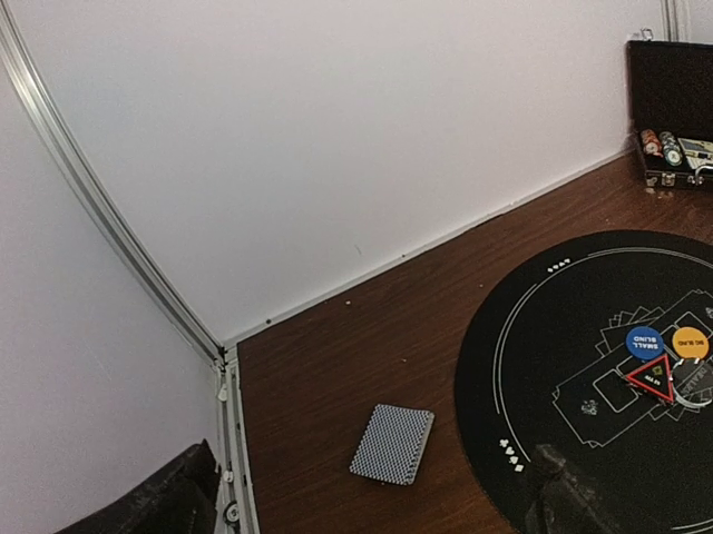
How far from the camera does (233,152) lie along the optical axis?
0.486 m

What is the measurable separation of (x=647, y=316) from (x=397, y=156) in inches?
16.77

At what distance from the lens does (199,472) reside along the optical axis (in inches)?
3.31

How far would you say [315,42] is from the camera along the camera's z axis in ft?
1.447

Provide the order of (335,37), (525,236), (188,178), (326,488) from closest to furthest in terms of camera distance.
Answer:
(326,488) → (335,37) → (188,178) → (525,236)

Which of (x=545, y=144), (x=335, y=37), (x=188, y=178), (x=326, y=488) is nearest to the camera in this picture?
(x=326, y=488)

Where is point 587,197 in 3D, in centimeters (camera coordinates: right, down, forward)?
(40.0, -14.7, 59.1)

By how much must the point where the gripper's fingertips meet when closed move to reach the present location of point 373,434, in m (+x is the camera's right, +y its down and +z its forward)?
(0.006, 0.112, 0.282)

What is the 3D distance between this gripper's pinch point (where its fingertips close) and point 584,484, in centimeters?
5.5

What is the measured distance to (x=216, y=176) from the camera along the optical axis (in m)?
0.495

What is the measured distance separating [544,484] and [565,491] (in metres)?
0.011

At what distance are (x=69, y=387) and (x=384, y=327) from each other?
0.398 metres

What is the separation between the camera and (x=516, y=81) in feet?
1.794

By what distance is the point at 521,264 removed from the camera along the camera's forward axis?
0.522 meters

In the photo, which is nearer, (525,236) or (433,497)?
(433,497)

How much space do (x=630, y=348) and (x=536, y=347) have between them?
0.115 m

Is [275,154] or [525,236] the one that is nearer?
[275,154]

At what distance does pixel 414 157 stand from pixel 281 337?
1.165ft

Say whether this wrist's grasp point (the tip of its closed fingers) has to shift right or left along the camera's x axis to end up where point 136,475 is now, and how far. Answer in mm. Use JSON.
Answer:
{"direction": "left", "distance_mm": 233}

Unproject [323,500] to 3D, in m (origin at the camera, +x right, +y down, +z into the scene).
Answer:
(-0.046, 0.236, 0.351)

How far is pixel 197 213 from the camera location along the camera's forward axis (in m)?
0.512

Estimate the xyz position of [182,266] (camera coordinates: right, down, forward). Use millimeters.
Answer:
(-292, -19, 544)

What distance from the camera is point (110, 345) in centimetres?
36.1

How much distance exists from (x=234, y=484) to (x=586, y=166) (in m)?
0.838

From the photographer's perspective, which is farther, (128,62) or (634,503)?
(128,62)

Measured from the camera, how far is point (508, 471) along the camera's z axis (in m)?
0.312

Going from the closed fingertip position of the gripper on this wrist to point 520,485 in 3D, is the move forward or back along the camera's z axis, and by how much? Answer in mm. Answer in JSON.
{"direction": "forward", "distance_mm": 203}
